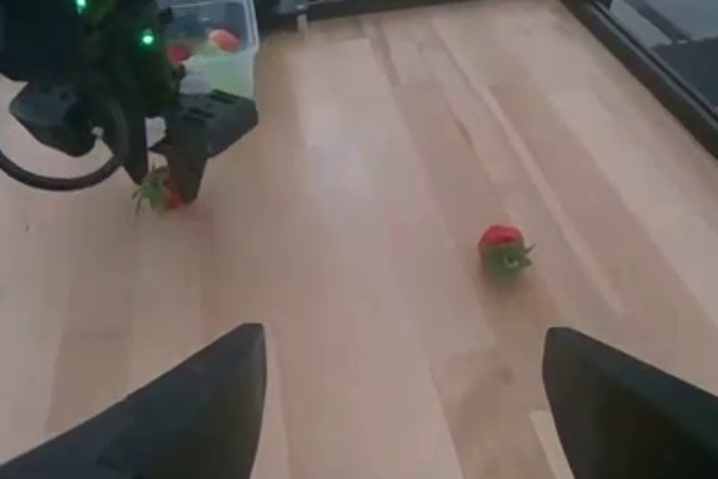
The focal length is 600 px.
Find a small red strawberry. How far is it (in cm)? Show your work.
Position in the image: (501, 247)
Edge pixels: (488, 227), (517, 272)
Span in pixels = √((517 − 488)² + (272 − 227)²) = 54 px
Real span ≈ 3.7 cm
Distance from the camera = focal length × real span ÷ span in pixels = 600 × 3.7 ÷ 54 = 41.1 cm
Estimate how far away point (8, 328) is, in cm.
41.4
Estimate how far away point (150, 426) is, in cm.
6.8
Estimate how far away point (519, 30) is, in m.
0.674
